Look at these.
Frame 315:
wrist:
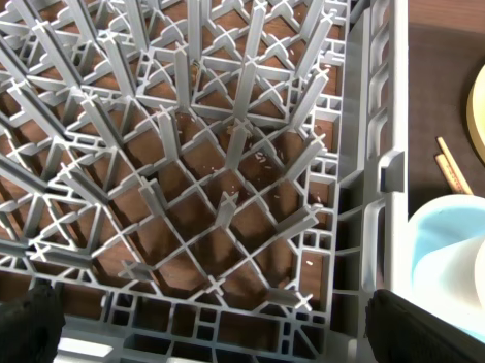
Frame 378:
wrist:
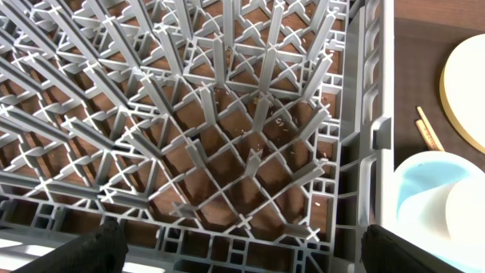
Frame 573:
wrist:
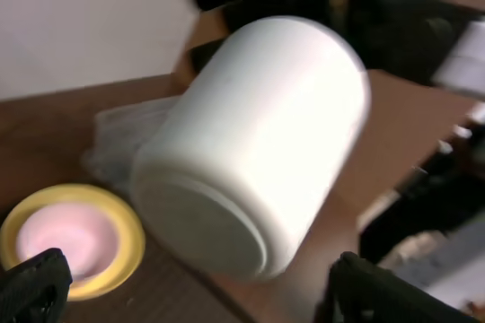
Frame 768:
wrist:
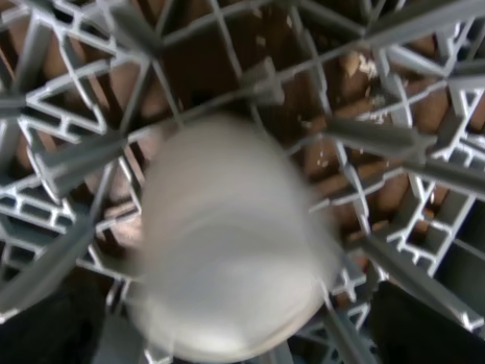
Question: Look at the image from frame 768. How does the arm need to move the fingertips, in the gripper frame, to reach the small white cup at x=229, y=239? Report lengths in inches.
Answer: left 0.0 inches, up 0.4 inches, forward 0.6 inches

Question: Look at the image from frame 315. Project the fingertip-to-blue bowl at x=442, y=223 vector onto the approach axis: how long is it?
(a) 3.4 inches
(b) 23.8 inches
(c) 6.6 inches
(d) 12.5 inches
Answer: (c)

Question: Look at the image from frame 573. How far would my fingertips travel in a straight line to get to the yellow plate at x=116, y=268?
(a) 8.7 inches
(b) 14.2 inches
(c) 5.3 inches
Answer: (b)

